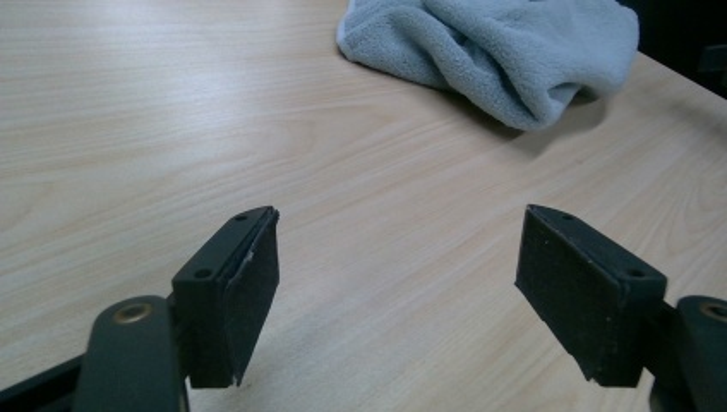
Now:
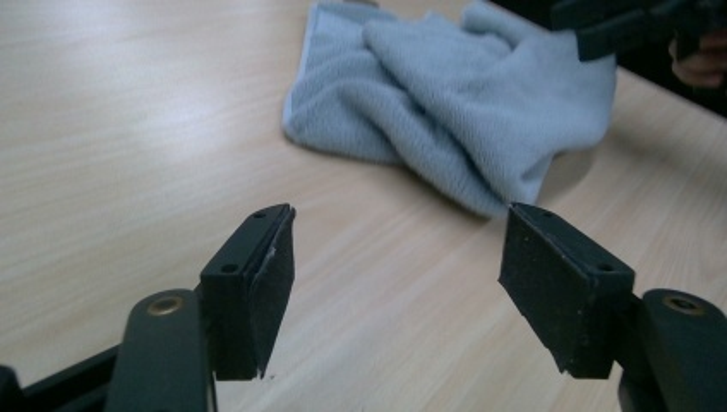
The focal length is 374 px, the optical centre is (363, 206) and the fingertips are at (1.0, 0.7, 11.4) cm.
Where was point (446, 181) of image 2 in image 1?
[481, 92]
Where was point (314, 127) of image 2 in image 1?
[367, 44]
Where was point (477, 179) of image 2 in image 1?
[509, 91]
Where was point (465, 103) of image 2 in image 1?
[503, 28]
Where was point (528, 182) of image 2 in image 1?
[554, 99]
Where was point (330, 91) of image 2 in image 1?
[382, 14]
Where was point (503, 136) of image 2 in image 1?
[534, 56]
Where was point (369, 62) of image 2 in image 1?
out of view
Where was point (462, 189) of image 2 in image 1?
[495, 101]
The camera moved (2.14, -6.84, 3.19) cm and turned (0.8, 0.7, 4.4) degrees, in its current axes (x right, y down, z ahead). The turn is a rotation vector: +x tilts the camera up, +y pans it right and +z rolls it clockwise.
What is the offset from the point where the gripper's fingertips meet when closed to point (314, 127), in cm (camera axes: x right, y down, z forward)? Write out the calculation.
Same point in image 1: (367, 44)
Lens distortion: small
Corrected for the turn = (367, 44) rotated by (-0.8, -0.7, -4.4) degrees = (350, 50)
Shift in y = 50 - 127 = -77 px
Pixels from centre = 50 - 206 = -156 px
Depth = (focal length * move down - pixels from centre * move ahead) / shift = (374 * (-6.84) - (-156) * 3.19) / (-77) = (-2558.16 - (-497.64)) / (-77) = -2060.52 / (-77) = 26.8 cm
Right of the camera = (x - centre x) * depth / focal length = (314 - 363) * 26.8 / 374 = -3.5 cm
Down from the camera = (y - centre y) * depth / focal length = (127 - 206) * 26.8 / 374 = -5.7 cm
Offset = (right, down, depth) - fingertips = (-3.5, -5.7, 26.8) - (1.0, 0.7, 11.4) = (-4.5, -6.4, 15.4) cm
Between the fingers? no
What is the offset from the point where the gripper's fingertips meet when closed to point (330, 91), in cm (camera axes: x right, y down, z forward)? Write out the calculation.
Same point in image 1: (382, 14)
Lens distortion: small
Corrected for the turn = (382, 14) rotated by (-0.8, -0.7, -4.4) degrees = (363, 20)
Shift in y = 20 - 91 = -71 px
Pixels from centre = 20 - 206 = -186 px
Depth = (focal length * move down - pixels from centre * move ahead) / shift = (374 * (-6.84) - (-186) * 3.19) / (-71) = (-2558.16 - (-593.34)) / (-71) = -1964.82 / (-71) = 27.7 cm
Right of the camera = (x - centre x) * depth / focal length = (330 - 363) * 27.7 / 374 = -2.4 cm
Down from the camera = (y - centre y) * depth / focal length = (91 - 206) * 27.7 / 374 = -8.5 cm
Offset = (right, down, depth) - fingertips = (-2.4, -8.5, 27.7) - (1.0, 0.7, 11.4) = (-3.4, -9.2, 16.3) cm
Between the fingers? no
